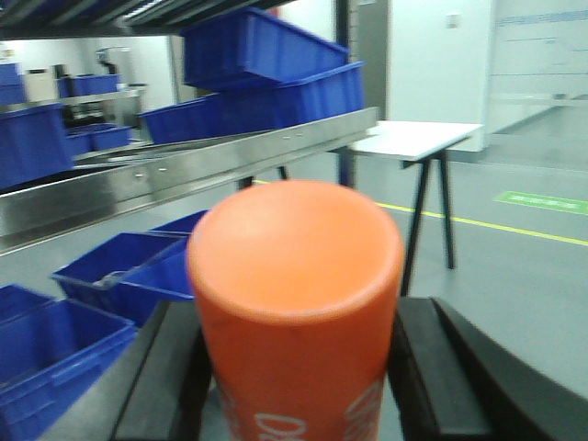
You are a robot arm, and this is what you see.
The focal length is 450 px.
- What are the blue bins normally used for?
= They are used for storing and carrying items.
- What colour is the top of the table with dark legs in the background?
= The table top is white.
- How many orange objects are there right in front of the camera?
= Just one.
- The spot near [296, 294] is how far from the camera? Answer in centimeters. Number only.
= 7.6
